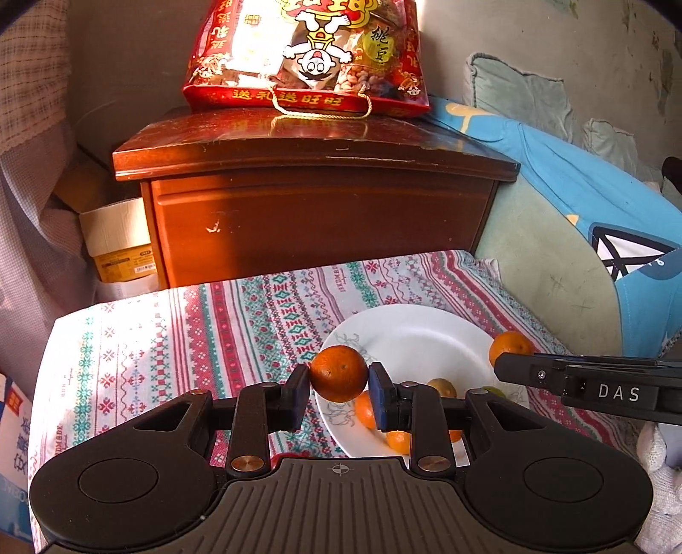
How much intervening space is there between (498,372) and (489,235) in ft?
1.066

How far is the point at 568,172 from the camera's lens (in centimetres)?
29.9

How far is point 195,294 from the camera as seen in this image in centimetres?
30.7

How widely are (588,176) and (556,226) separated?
0.083 metres

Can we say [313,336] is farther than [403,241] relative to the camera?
No

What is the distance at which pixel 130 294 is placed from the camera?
1.424 ft

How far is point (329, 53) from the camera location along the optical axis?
1.228 ft

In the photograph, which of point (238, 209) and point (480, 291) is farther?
point (480, 291)

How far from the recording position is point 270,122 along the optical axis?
325 millimetres

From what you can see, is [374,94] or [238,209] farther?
[374,94]

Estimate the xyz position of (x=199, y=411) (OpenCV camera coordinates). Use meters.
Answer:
(-0.041, 0.033, 0.080)

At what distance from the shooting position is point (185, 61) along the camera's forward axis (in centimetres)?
45.7

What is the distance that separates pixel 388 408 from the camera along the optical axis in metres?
0.102

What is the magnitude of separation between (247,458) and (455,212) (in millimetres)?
415

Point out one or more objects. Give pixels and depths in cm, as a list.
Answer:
- patterned cloth [179,341]: 27.6 cm
- white plate [426,336]: 32.3 cm

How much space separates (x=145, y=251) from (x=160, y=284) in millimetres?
138

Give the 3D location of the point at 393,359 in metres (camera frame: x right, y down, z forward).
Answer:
(0.048, 0.061, 0.295)

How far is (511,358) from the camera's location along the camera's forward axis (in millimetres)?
181
